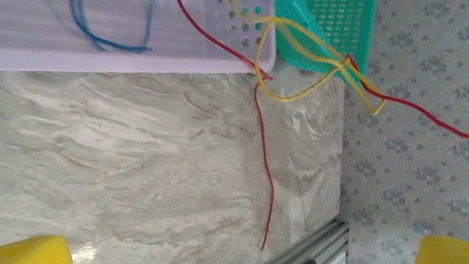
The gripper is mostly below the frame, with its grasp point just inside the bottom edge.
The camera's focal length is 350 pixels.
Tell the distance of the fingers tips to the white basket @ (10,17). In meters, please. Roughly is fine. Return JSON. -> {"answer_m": 0.22}
